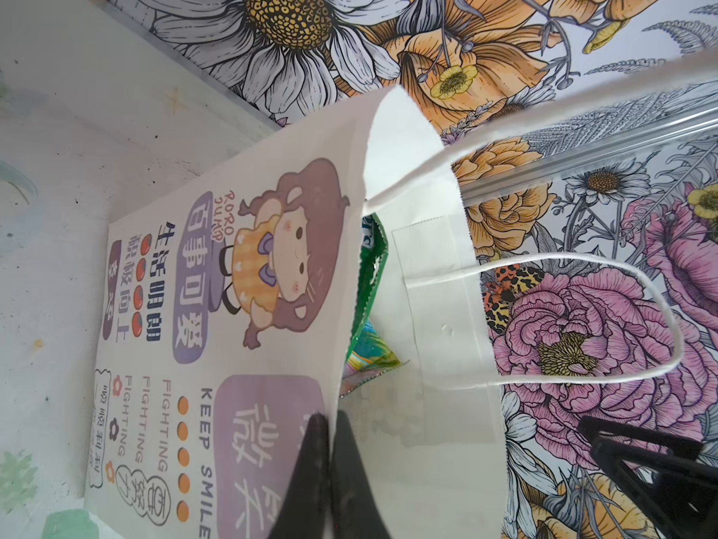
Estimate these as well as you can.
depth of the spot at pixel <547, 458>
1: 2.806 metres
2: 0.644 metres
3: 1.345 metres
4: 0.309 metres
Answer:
2
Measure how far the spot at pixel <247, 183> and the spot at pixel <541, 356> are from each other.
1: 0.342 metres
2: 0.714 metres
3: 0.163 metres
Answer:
2
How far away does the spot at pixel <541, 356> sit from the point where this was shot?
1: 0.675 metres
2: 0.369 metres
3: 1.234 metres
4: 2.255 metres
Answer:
1
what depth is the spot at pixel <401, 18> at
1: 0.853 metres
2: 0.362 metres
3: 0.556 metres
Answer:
2
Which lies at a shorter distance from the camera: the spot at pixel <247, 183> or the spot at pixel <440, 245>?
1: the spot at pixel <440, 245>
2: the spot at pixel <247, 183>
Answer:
2
